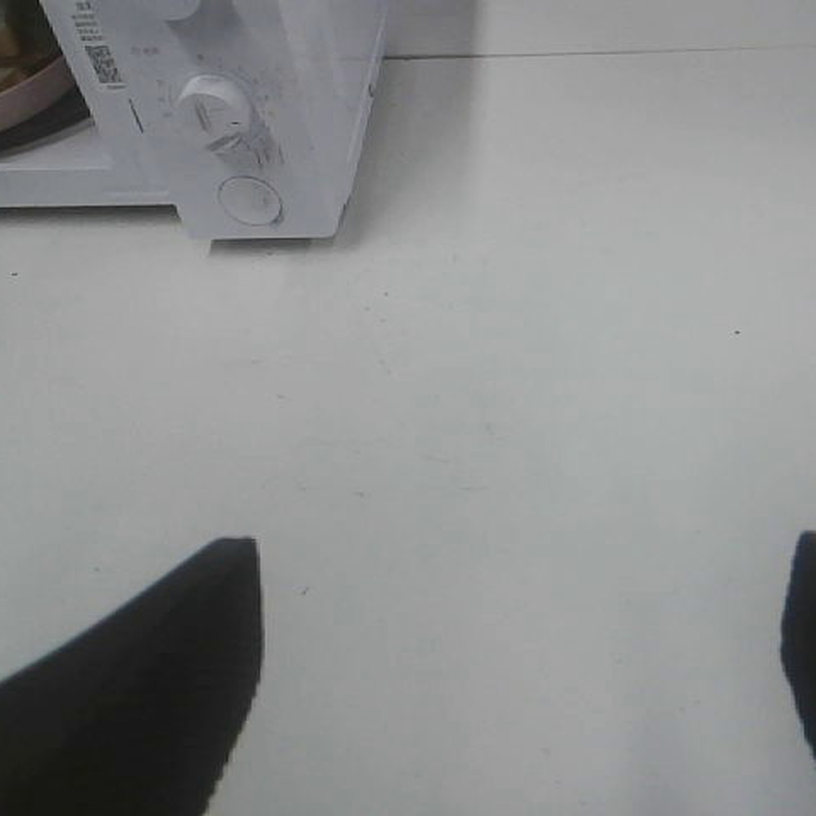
To bring the microwave at (215,109) to the middle of the view, should the image content be dragged left or right?
right
From the camera's view, which way would the round button at (249,199) have to be slid to move it toward the gripper, right or left?
right
